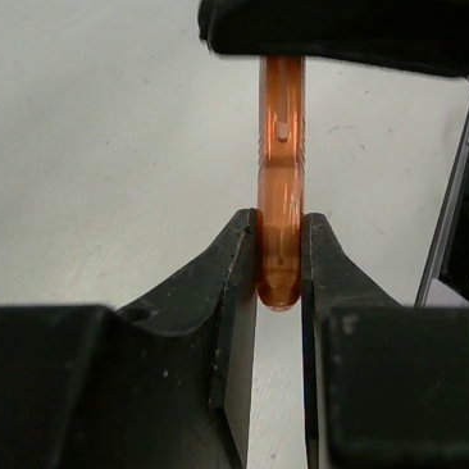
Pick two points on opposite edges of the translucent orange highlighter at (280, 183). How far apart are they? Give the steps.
Actual size ≈ 1.2 cm
Endpoints: (259, 183), (303, 184)
Apparent size = sqrt((303 - 259)^2 + (184 - 183)^2) = 44 px
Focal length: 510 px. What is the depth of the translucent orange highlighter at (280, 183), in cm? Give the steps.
Depth = focal length * actual size / apparent size = 510 * 1.2 / 44 = 13.9 cm
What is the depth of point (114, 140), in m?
0.41
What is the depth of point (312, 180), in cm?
47.9
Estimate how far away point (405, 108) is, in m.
0.60
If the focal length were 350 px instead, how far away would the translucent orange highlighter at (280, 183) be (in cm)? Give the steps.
Depth = focal length * actual size / apparent size = 350 * 1.2 / 44 = 9.5 cm
